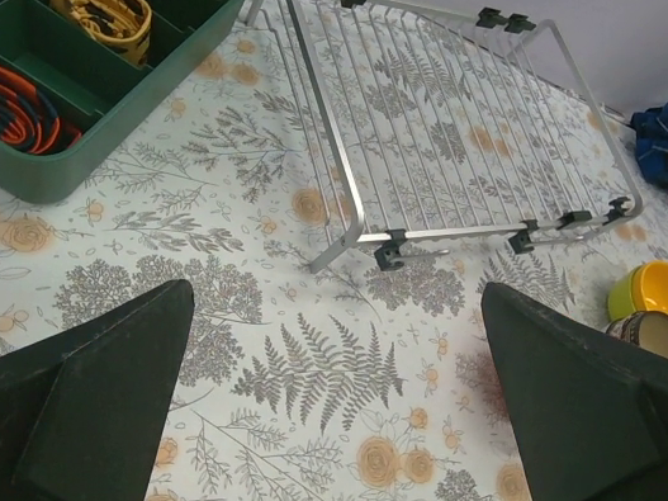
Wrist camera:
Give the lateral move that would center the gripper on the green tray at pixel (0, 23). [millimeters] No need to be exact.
Left 252 millimeters.
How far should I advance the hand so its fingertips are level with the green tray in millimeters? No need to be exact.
269 millimeters.
